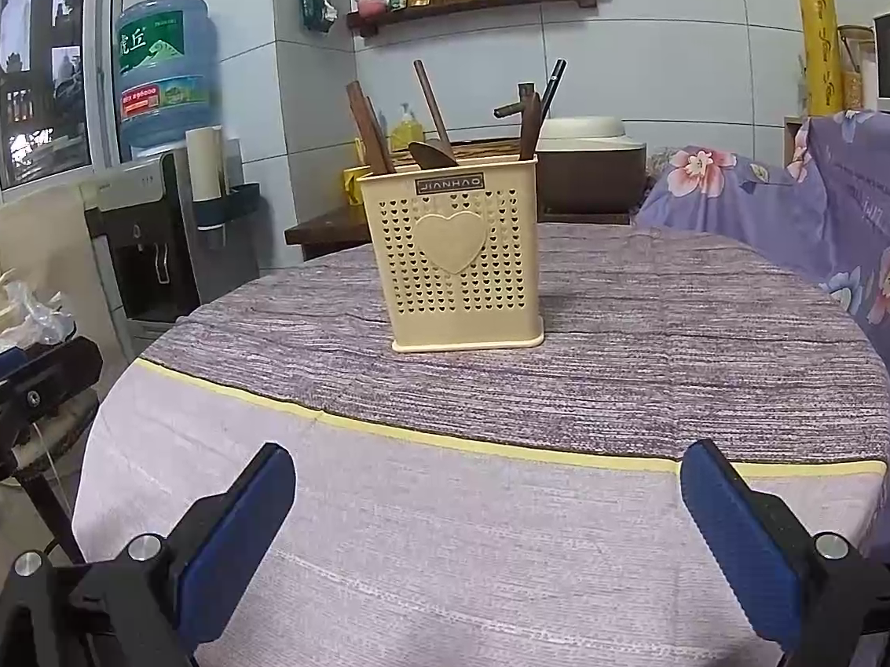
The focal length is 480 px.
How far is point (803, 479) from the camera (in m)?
0.21
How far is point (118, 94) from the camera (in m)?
0.86
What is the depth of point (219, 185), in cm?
94.4
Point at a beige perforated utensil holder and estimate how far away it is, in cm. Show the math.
Pixel: (453, 235)
Edge pixels: (376, 257), (537, 250)
Size in the image = sqrt((537 - 376)^2 + (257 - 250)^2) = 161 px
Physical size: about 13.0 cm
Depth = focal length * physical size / size in the image = 480 * 13.0 / 161 = 38.8 cm
